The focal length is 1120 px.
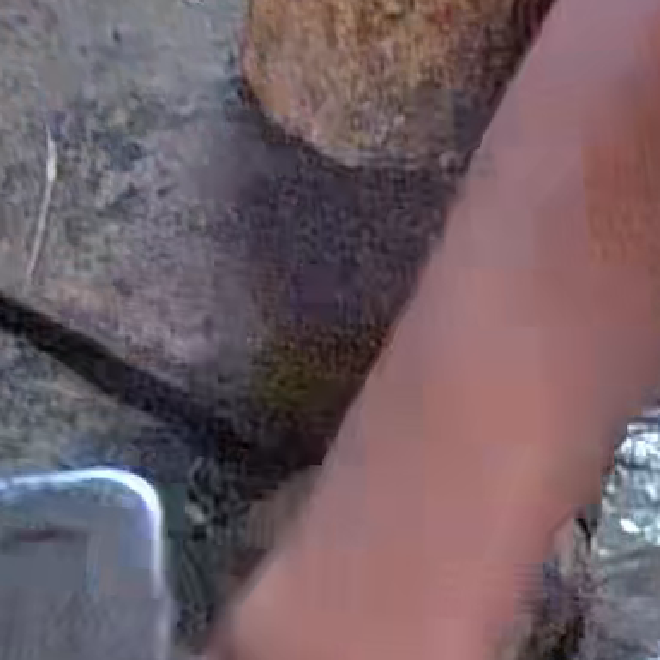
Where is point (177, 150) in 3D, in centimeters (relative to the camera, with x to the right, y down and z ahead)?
(-7.3, -8.7, 55.8)

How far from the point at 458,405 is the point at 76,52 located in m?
0.418

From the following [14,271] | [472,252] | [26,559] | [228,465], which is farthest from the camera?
[14,271]

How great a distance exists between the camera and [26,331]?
48.7 cm

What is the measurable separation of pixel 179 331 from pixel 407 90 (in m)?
0.148

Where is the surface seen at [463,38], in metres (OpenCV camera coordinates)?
(0.058, -0.125, 0.481)

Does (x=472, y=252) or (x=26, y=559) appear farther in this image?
(x=26, y=559)

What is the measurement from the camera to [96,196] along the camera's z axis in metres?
0.542

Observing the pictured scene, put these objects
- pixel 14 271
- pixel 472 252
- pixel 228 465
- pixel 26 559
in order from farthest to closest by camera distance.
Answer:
1. pixel 14 271
2. pixel 228 465
3. pixel 26 559
4. pixel 472 252

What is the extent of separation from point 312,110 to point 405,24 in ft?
0.243

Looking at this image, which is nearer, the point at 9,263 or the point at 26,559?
the point at 26,559

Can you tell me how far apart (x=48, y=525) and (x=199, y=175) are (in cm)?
22.8

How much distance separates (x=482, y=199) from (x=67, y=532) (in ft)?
0.612

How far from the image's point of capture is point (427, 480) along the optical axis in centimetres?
24.9

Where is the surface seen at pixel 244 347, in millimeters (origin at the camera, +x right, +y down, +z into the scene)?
(-36, 8, 488)

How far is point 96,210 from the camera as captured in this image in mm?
535

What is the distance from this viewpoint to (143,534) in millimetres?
361

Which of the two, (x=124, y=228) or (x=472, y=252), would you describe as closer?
(x=472, y=252)

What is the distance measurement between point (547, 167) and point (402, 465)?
0.076 meters

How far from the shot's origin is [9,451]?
18.14 inches

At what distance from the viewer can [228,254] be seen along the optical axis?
20.43 inches

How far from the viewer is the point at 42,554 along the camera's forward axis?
0.361 m

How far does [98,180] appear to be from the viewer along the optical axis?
21.61 inches
